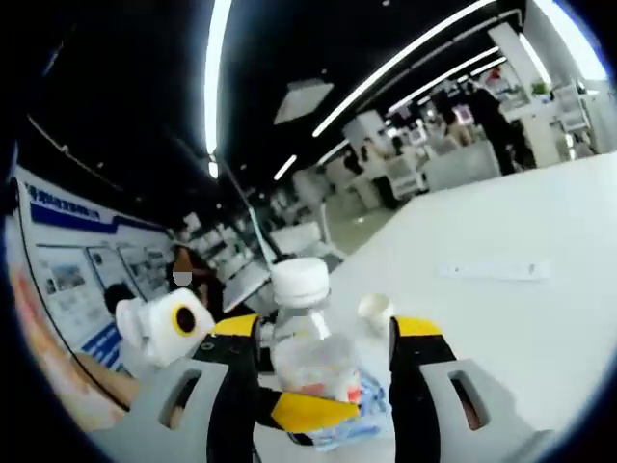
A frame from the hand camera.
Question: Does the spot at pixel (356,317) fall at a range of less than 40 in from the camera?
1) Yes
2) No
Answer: 1) Yes

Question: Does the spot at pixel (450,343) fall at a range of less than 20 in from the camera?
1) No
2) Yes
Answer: 2) Yes

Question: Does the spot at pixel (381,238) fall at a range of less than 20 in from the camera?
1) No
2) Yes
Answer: 1) No

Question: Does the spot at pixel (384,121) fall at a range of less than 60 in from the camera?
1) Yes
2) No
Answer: 2) No

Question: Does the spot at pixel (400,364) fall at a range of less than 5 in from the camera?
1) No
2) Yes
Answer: 2) Yes

